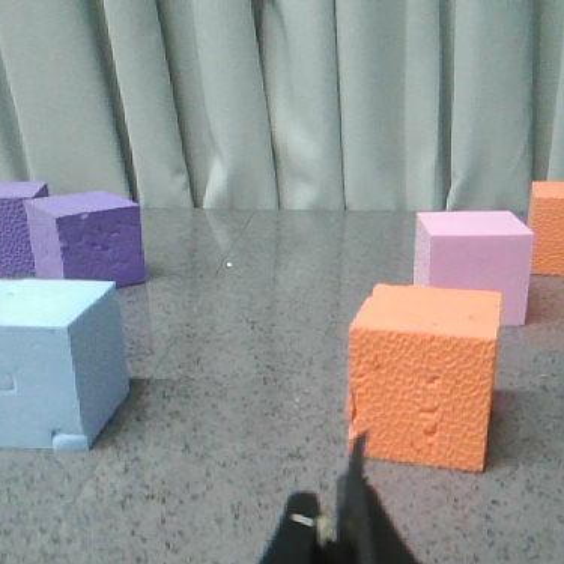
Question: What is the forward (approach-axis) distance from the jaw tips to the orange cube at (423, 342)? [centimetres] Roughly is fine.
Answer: 18 centimetres

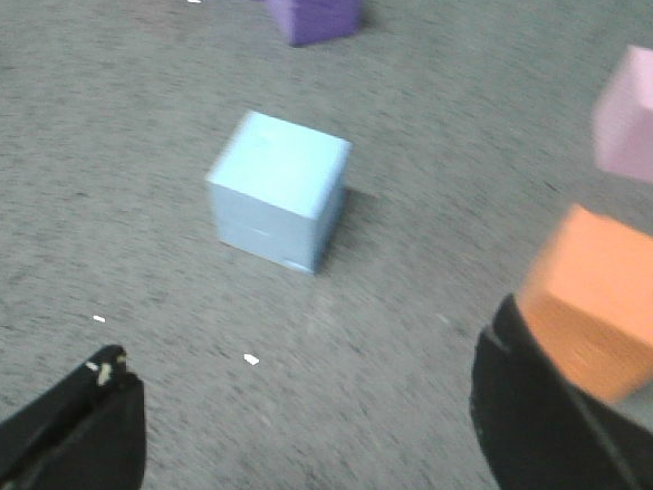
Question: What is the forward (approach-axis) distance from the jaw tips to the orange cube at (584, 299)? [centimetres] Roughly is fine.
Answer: 13 centimetres

